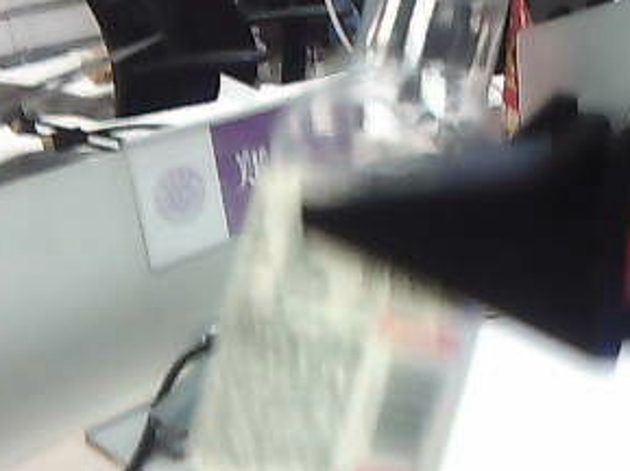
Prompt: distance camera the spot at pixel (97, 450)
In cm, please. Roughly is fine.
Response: 62 cm

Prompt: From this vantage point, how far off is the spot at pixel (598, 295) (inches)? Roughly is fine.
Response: 9 in

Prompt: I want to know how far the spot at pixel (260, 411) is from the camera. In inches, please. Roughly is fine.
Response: 10 in

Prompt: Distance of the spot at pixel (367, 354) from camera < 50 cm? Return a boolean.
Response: True

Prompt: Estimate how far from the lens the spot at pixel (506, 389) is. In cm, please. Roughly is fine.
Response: 61 cm

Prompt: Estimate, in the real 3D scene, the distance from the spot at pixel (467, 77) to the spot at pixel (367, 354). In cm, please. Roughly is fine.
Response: 8 cm

